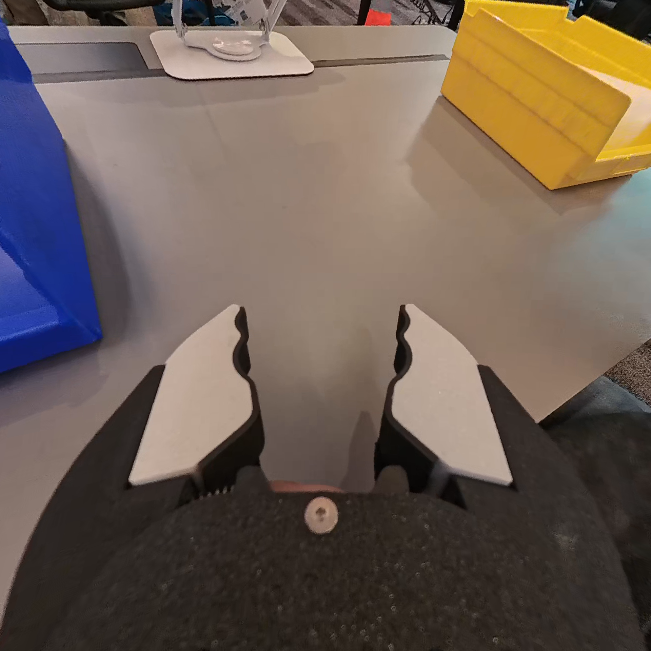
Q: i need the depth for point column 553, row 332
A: About 0.242 m from the camera.
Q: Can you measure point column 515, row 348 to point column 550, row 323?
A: About 0.051 m.
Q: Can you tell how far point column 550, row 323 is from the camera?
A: 0.246 m or so.
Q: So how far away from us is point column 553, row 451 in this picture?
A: The camera is 0.063 m from point column 553, row 451.
